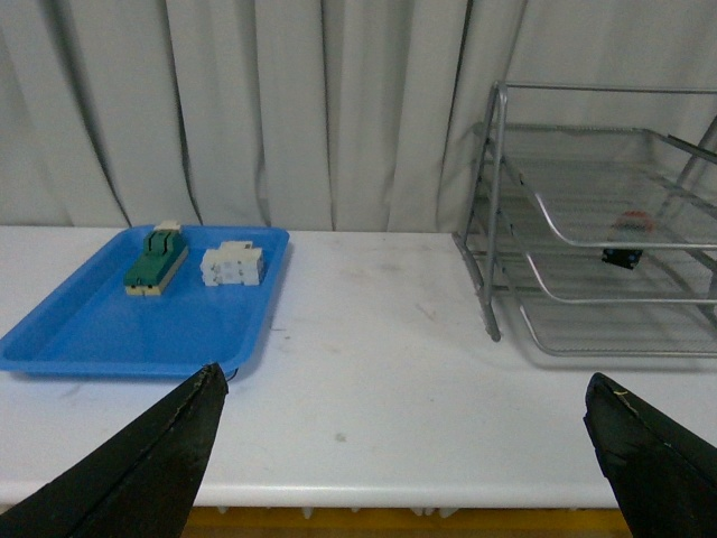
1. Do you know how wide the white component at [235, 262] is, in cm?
8.1cm
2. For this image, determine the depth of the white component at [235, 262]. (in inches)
23.7in
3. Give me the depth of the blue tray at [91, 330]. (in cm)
52.8cm
